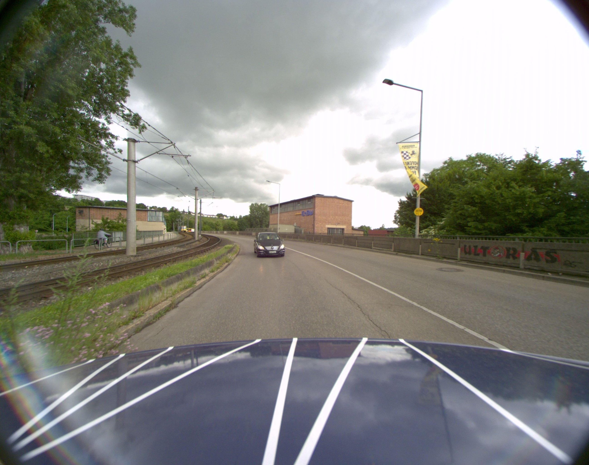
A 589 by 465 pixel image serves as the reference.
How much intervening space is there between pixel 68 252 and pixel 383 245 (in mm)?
22171

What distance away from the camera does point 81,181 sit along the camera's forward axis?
14.7 metres

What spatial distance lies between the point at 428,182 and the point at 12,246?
33.7m

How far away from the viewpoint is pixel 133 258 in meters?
11.2

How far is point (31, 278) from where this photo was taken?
277 inches

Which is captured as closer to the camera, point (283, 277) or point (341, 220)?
point (283, 277)

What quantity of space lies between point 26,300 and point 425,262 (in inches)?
542

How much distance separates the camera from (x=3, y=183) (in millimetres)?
11366

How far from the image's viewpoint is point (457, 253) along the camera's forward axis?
352 inches

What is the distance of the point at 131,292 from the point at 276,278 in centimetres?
425

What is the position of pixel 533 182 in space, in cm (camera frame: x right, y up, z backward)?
(1501, 327, -1304)

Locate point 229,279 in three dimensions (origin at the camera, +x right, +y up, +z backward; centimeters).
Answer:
(-240, -163, -749)

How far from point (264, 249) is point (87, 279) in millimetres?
7644

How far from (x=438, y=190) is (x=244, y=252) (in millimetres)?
19920

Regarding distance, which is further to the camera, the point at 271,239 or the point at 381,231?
the point at 381,231

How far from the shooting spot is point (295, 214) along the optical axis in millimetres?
49740

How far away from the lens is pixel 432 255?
10.2 metres

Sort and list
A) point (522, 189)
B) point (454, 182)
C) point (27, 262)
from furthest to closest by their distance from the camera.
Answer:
1. point (454, 182)
2. point (522, 189)
3. point (27, 262)

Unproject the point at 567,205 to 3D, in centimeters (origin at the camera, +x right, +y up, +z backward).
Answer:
(1500, 164, -1142)

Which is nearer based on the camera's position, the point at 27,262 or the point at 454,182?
the point at 27,262

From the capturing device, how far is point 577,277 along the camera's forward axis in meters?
6.03

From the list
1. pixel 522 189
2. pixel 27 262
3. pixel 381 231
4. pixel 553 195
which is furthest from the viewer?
pixel 381 231

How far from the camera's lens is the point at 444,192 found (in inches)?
815
